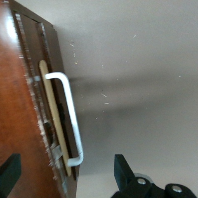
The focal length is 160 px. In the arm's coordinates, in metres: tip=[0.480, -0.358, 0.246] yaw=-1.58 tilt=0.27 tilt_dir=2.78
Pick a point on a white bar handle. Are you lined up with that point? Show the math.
White bar handle: at (74, 118)
Spot straight below the gripper: (74, 120)
Error right in the picture: about -0.001 m
Error up in the picture: about 0.005 m
Picture right, in the arm's axes = (cos(yaw), sin(yaw)) = (cos(-1.58), sin(-1.58)) = (-0.009, -1.000)
Picture up, in the arm's axes = (-sin(yaw), cos(yaw)) = (1.000, -0.009)
Move = error right * picture right + error up * picture up = -0.001 * (-0.009, -1.000) + 0.005 * (1.000, -0.009) = (0.005, 0.001) m
Target = tip + move = (0.480, -0.358) + (0.005, 0.001) = (0.485, -0.357) m
Distance to move = sqrt(0.005^2 + 0.001^2) = 0.005 m
Lined up (within 0.02 m)? 0.005 < 0.02, so yes
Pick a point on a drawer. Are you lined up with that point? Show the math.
Drawer: at (50, 123)
Spot straight below the gripper: (74, 120)
Error right in the picture: about -0.032 m
Error up in the picture: about 0.007 m
Picture right, in the arm's axes = (cos(yaw), sin(yaw)) = (cos(-1.58), sin(-1.58)) = (-0.009, -1.000)
Picture up, in the arm's axes = (-sin(yaw), cos(yaw)) = (1.000, -0.009)
Move = error right * picture right + error up * picture up = -0.032 * (-0.009, -1.000) + 0.007 * (1.000, -0.009) = (0.007, 0.032) m
Target = tip + move = (0.480, -0.358) + (0.007, 0.032) = (0.487, -0.326) m
Distance to move = sqrt(0.007^2 + 0.032^2) = 0.033 m
Lined up (within 0.02 m)? 0.033 >= 0.02, so no
